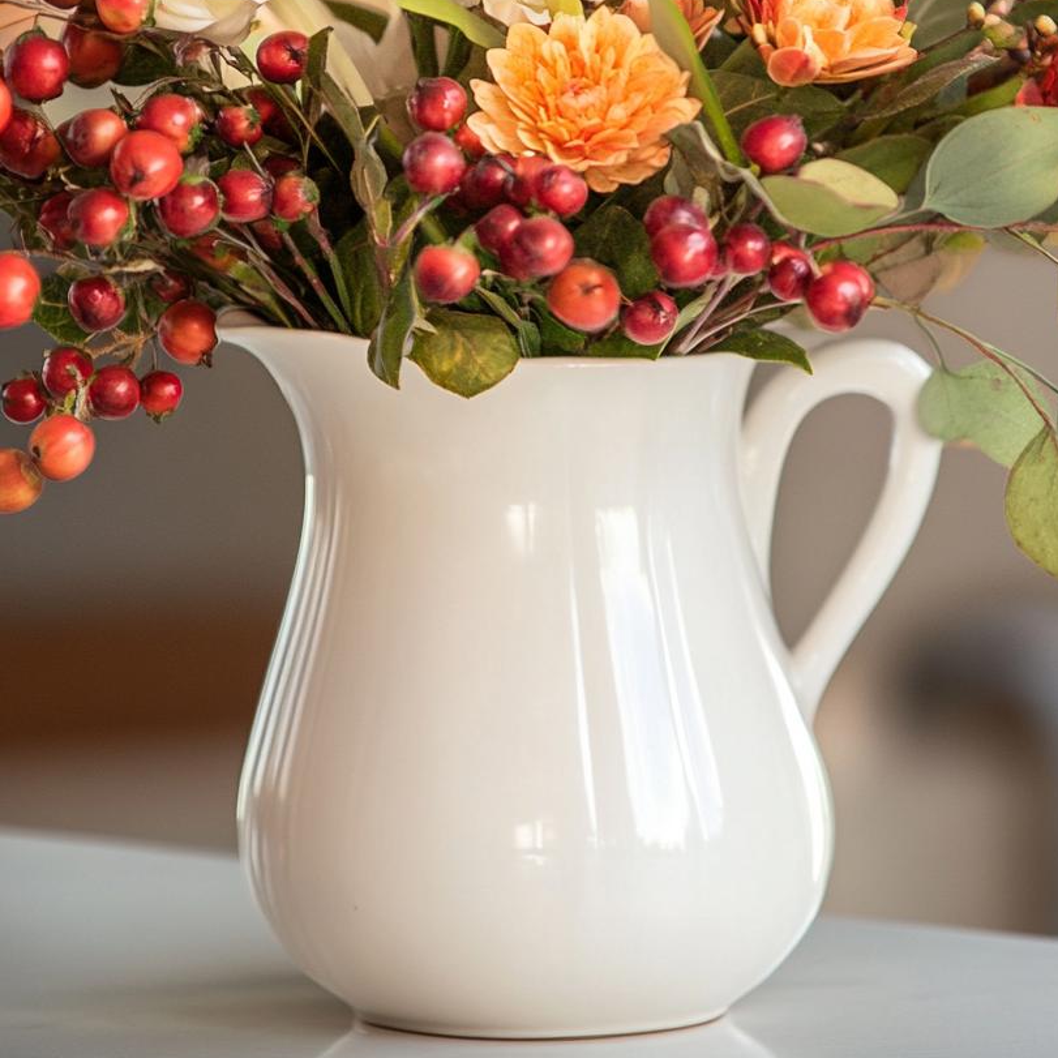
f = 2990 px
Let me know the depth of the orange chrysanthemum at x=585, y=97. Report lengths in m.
0.783 m

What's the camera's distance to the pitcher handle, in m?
0.952 m

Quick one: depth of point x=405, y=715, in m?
0.866 m

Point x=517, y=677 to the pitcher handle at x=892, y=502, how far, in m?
0.154 m

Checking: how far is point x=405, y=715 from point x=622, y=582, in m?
0.074 m

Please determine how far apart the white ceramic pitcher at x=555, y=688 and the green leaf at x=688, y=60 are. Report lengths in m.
0.197 m

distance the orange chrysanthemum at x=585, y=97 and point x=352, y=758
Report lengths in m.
0.218 m

